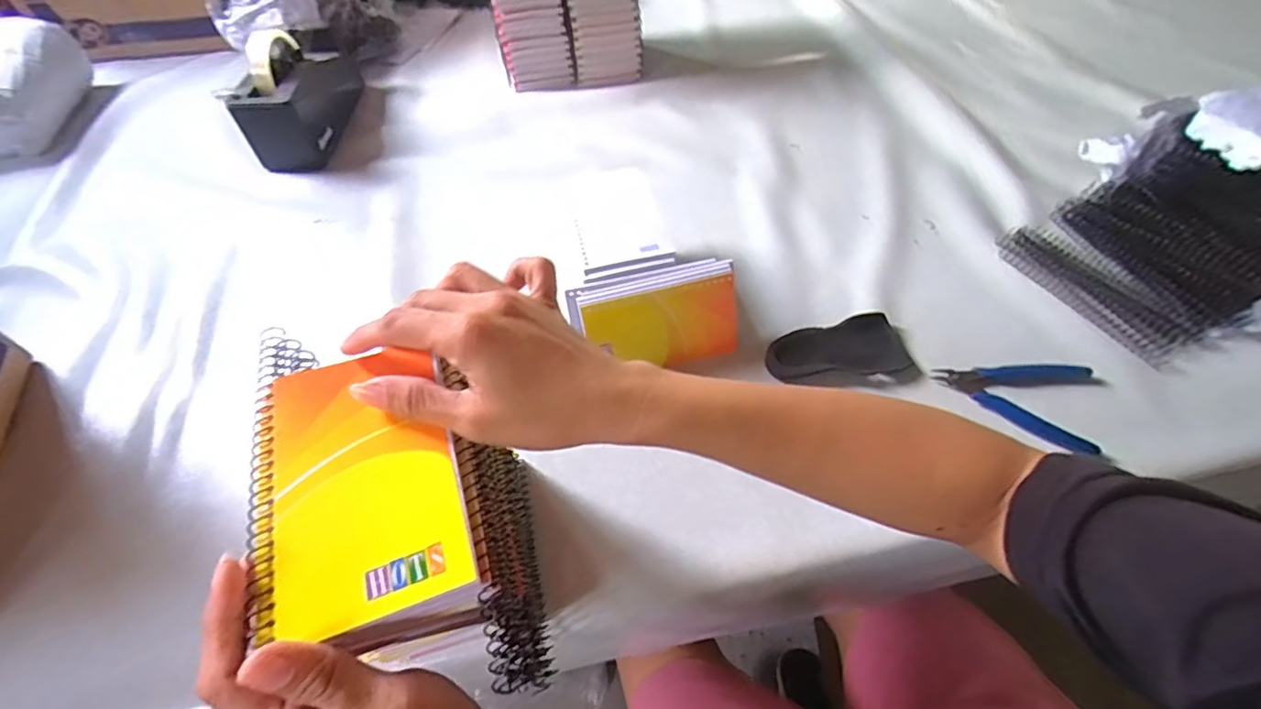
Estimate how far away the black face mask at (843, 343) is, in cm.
51.3
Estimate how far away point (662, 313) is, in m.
0.491
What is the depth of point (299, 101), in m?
0.684
